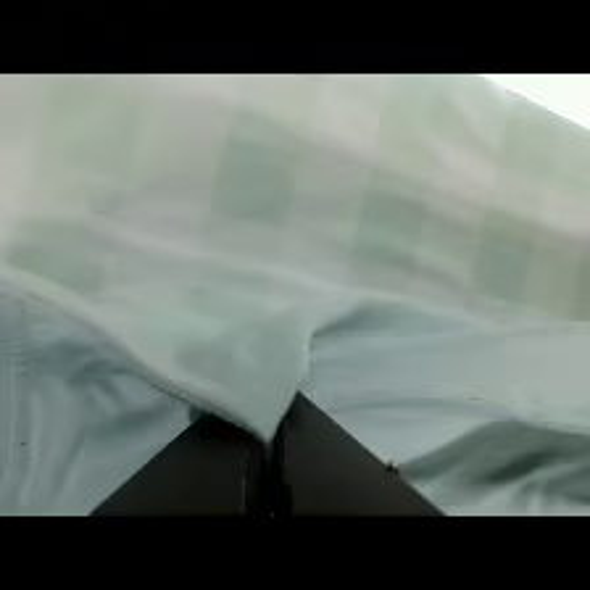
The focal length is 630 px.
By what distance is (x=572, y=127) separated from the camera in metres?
0.370
